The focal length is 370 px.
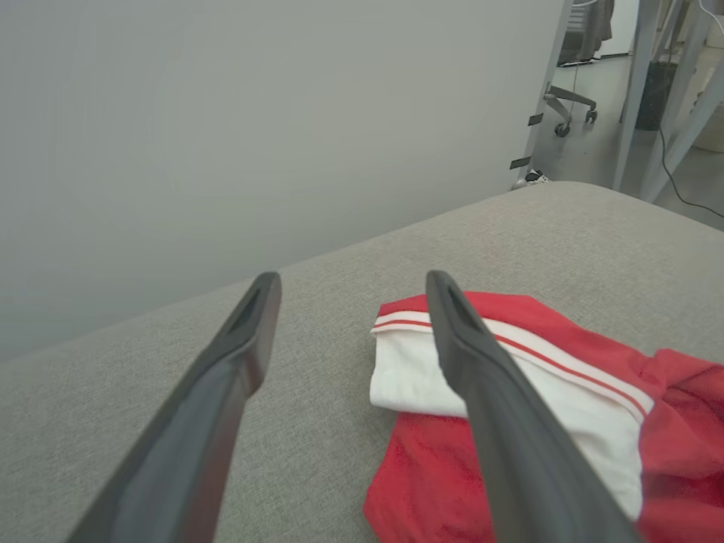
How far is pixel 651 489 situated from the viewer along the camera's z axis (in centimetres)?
17.7

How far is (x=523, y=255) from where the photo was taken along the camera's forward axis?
39.4 centimetres

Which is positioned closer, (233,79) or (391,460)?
(391,460)

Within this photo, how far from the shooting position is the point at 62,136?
377 millimetres

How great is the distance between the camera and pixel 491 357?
0.08 meters

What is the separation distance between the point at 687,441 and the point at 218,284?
22.31 inches

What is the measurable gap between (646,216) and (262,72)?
524 mm

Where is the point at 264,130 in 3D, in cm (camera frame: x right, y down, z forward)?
(-13.4, -19.4, 49.1)

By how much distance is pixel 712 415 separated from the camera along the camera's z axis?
197 millimetres

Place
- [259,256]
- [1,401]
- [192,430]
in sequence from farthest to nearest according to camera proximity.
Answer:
[259,256], [1,401], [192,430]

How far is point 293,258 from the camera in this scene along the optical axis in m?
0.64

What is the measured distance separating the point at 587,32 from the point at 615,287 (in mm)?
1822

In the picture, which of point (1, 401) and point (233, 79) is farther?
point (233, 79)

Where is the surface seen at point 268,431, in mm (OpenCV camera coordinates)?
(-59, 100, 229)

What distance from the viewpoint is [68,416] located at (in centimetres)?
23.3

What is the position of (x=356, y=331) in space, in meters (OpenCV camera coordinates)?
(-0.005, 0.048, 0.300)

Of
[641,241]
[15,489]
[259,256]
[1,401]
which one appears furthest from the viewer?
[259,256]

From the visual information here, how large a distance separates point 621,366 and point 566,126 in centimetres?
213.0

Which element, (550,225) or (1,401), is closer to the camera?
(1,401)

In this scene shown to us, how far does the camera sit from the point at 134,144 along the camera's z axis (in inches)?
16.50

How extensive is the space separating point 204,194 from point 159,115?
11.5 cm

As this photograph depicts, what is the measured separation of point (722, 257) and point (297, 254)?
555 millimetres

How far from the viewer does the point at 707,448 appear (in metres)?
0.18
